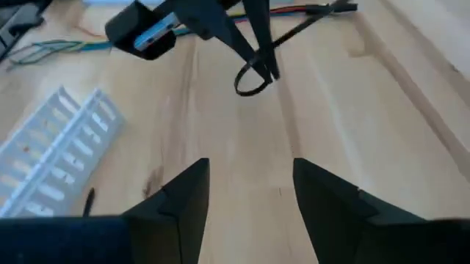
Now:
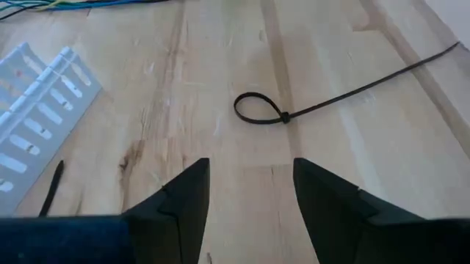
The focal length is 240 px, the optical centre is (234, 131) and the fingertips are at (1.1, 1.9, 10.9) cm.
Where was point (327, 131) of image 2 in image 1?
[329, 152]
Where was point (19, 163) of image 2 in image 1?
[58, 191]
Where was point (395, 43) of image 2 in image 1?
[390, 67]
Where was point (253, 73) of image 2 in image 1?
[259, 103]
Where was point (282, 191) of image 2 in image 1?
[289, 211]
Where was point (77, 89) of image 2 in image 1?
[103, 123]
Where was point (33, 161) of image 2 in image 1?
[69, 189]
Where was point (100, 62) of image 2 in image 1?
[122, 97]
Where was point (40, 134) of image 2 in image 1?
[73, 165]
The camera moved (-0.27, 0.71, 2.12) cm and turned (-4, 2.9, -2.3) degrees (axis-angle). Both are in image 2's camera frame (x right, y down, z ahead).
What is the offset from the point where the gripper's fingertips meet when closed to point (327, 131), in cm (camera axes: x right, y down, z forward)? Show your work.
In image 1: (329, 152)
Lens distortion: small
With the camera's turn undone = (329, 152) rotated by (4, -2.9, 2.3) degrees = (314, 138)
Shift in x = 314 - 327 = -13 px
Pixels from centre = 314 - 234 = 80 px
Depth = (focal length * move right - pixels from centre * move ahead) / shift = (240 * (-0.27) - 80 * 2.12) / (-13) = (-64.8 - 169.6) / (-13) = -234.4 / (-13) = 18.0 cm
Right of the camera = (x - centre x) * depth / focal length = (327 - 234) * 18.0 / 240 = 7.0 cm
Down from the camera = (y - centre y) * depth / focal length = (131 - 131) * 18.0 / 240 = 0.0 cm
Offset = (right, down, depth) - fingertips = (7.0, 0.0, 18.0) - (1.1, 1.9, 10.9) = (5.9, -1.9, 7.1) cm
Is that point where the fingertips would close? no
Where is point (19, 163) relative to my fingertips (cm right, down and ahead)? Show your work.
In image 1: (58, 191)
Lens distortion: small
With the camera's turn undone = (58, 191) rotated by (4, -2.9, 2.3) degrees = (39, 168)
Shift in x = 39 - 19 = 20 px
Pixels from centre = 39 - 234 = -195 px
Depth = (focal length * move right - pixels from centre * move ahead) / shift = (240 * (-0.27) - (-195) * 2.12) / 20 = (-64.8 - (-413.4)) / 20 = 348.6 / 20 = 17.4 cm
Right of the camera ~ -15.8 cm
Down from the camera ~ 2.3 cm
Offset = (right, down, depth) - fingertips = (-15.8, 2.3, 17.4) - (1.1, 1.9, 10.9) = (-16.9, 0.4, 6.5) cm
Is that point where the fingertips would close? no
